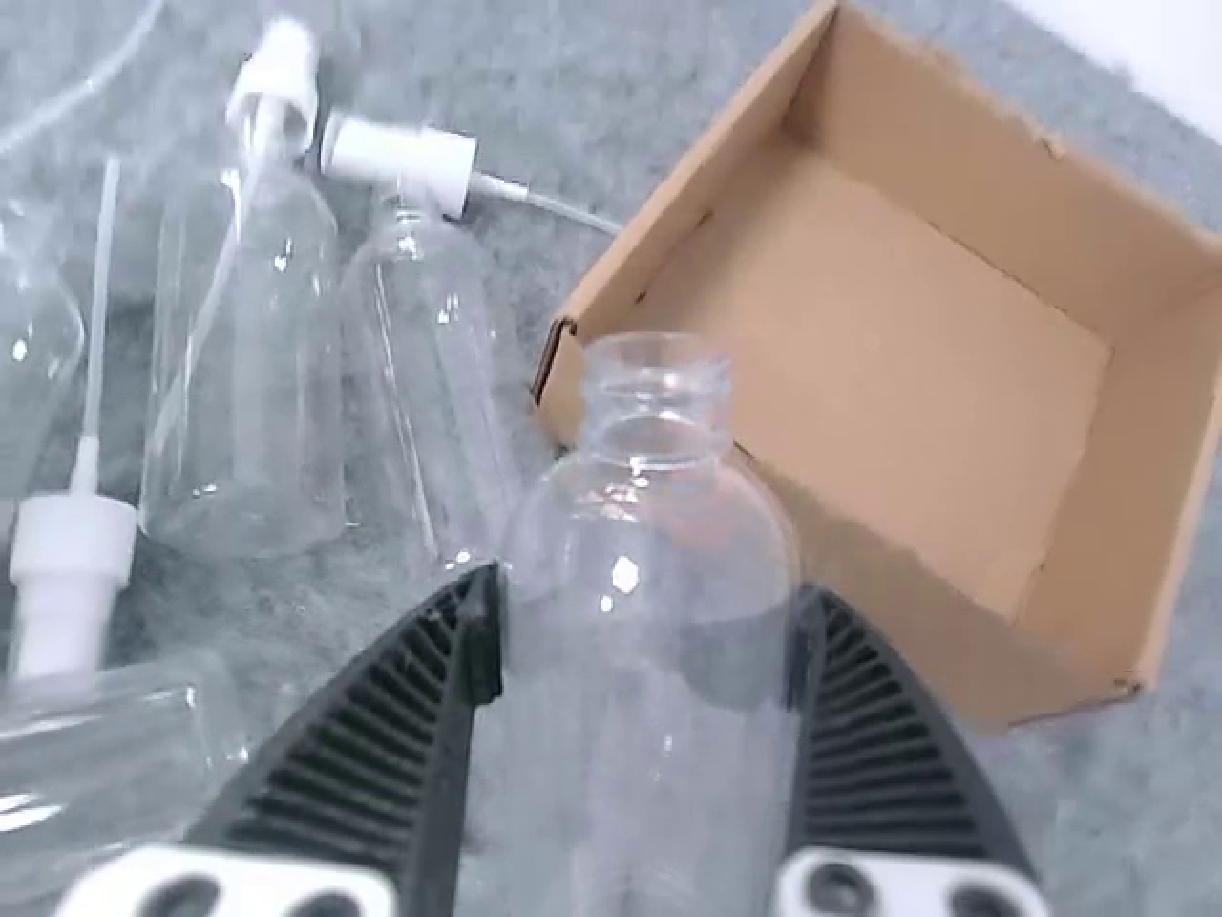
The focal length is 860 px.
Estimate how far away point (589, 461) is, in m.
0.125
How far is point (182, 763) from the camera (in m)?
0.192
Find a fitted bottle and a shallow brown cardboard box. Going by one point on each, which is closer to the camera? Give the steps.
Fitted bottle: pixel (451, 440), depth ≈ 24.2 cm
Shallow brown cardboard box: pixel (969, 329), depth ≈ 31.1 cm
Comparison: 24.2 < 31.1
Closer: fitted bottle
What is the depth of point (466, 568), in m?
0.226
